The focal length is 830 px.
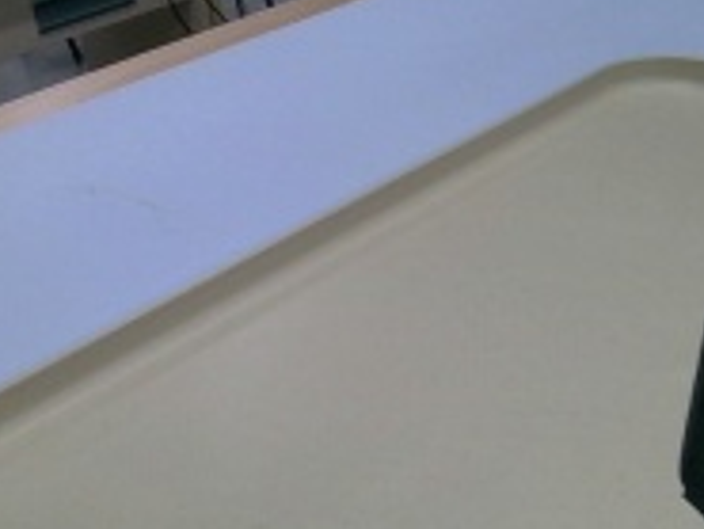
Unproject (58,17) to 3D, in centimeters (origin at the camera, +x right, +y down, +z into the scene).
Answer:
(-54.1, -45.7, 147.9)

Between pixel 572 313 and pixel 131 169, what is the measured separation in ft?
0.68

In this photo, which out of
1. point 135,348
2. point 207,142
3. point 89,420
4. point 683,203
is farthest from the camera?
point 207,142

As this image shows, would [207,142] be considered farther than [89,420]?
Yes

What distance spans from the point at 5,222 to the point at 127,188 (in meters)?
0.05

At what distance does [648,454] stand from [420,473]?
5.7cm

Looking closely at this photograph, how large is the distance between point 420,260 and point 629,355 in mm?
76

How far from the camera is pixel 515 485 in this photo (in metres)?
0.21

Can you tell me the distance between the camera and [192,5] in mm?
1675

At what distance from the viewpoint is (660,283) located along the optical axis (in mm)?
277

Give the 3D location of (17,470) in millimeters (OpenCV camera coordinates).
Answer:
(-91, 56, 212)

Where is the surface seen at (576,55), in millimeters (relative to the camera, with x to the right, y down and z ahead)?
(114, -108, 452)

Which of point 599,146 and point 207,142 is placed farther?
point 207,142

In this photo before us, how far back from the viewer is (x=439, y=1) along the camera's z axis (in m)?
0.54

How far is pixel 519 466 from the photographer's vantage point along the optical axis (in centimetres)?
21.3

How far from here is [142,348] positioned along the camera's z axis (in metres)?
0.25

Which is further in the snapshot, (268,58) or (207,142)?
(268,58)

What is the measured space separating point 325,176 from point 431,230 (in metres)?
0.06

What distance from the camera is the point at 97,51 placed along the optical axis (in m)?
2.00

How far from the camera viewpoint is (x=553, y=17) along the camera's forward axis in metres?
0.50

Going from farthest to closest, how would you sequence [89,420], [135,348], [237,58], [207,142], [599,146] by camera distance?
[237,58] > [207,142] > [599,146] > [135,348] > [89,420]

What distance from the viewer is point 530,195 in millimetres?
327

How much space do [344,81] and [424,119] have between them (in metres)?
0.07
